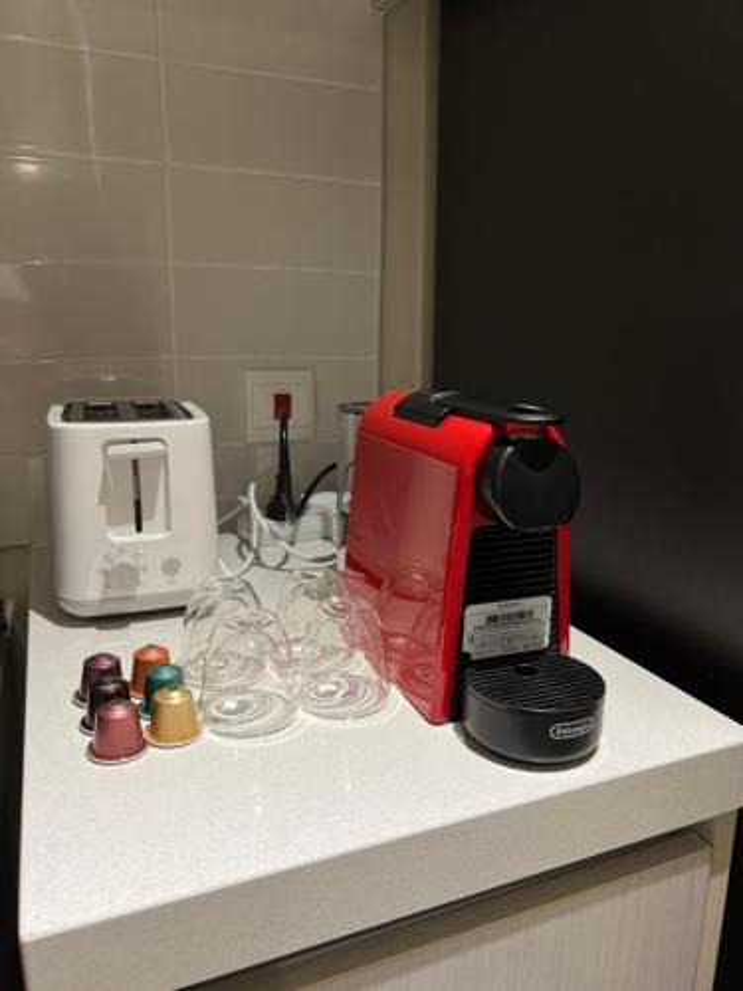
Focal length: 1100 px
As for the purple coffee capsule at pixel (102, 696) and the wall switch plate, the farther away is the wall switch plate.
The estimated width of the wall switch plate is 7.3 cm.
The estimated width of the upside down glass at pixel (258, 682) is 6.8 cm.
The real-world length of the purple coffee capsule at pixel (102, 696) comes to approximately 4.6 cm.
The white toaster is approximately 16.9 cm in width.
